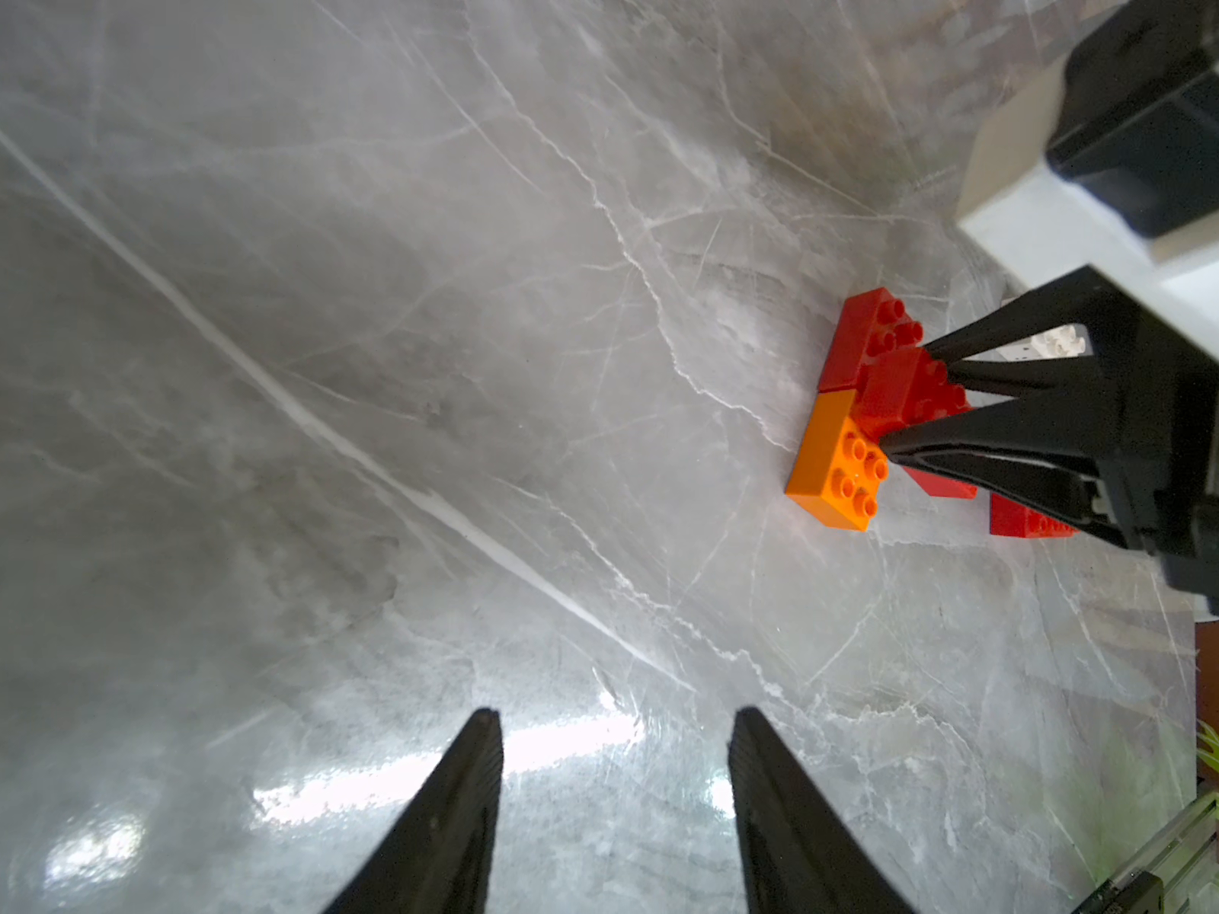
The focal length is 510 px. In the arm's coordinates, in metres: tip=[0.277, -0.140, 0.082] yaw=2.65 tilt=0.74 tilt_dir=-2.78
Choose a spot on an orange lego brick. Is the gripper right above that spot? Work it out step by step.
Orange lego brick: at (839, 474)
Going straight down, the gripper lands at: (493, 643)
Error right in the picture ≈ 0.134 m
Error up in the picture ≈ 0.049 m
Picture right, in the arm's axes = (cos(yaw), sin(yaw)) = (cos(2.65), sin(2.65)) = (-0.882, 0.472)
Picture up, in the arm's axes = (-sin(yaw), cos(yaw)) = (-0.472, -0.882)
Move = error right * picture right + error up * picture up = 0.134 * (-0.882, 0.472) + 0.049 * (-0.472, -0.882) = (-0.141, 0.020) m
New position = tip + move = (0.277, -0.140) + (-0.141, 0.020) = (0.136, -0.120) m
Distance to move = sqrt((-0.141)^2 + 0.020^2) = 0.142 m
Lined up (within 0.02 m)? 0.142 >= 0.02, so no
